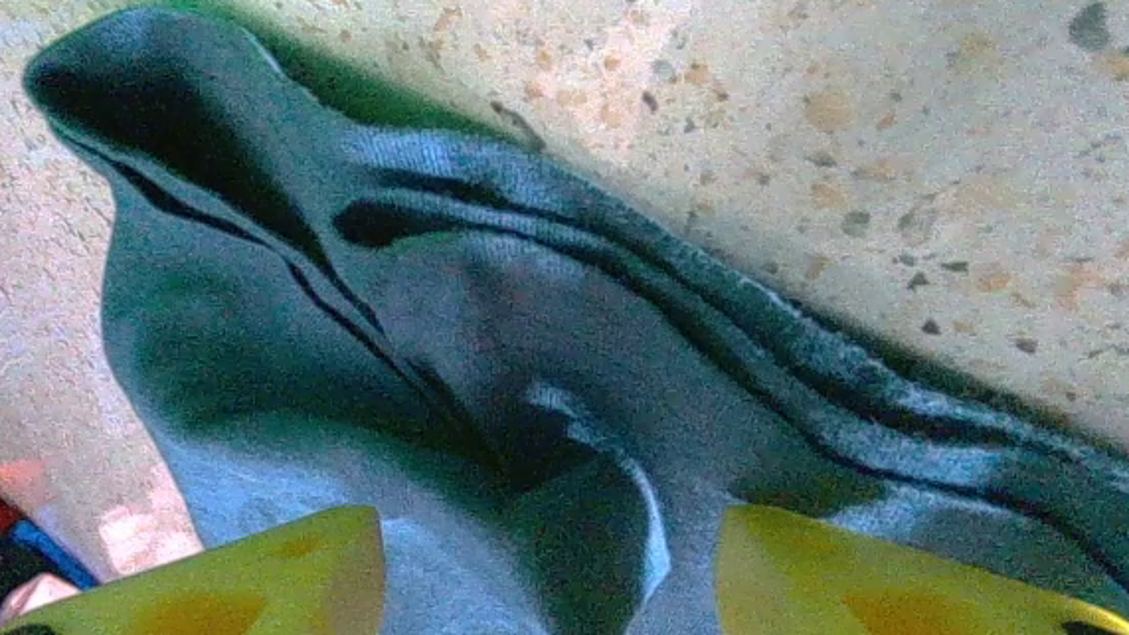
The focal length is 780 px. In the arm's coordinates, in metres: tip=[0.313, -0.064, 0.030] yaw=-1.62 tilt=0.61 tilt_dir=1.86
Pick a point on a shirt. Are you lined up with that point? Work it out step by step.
Shirt: at (596, 527)
Spot straight below the gripper: (559, 527)
Gap right in the picture ≈ 0.003 m
Gap up in the picture ≈ -0.004 m
Picture right, in the arm's axes = (cos(yaw), sin(yaw)) = (cos(-1.62), sin(-1.62)) = (-0.049, -0.999)
Picture up, in the arm's axes = (-sin(yaw), cos(yaw)) = (0.999, -0.049)
Move = gap right · picture right + gap up · picture up = 0.003 · (-0.049, -0.999) + (-0.004) · (0.999, -0.049) = (-0.004, -0.003) m
New position = tip + move = (0.313, -0.064) + (-0.004, -0.003) = (0.309, -0.067) m
Distance to move = √((-0.004)² + (-0.003)²) = 0.005 m
Lined up (within 0.02 m)? 0.005 < 0.02, so yes
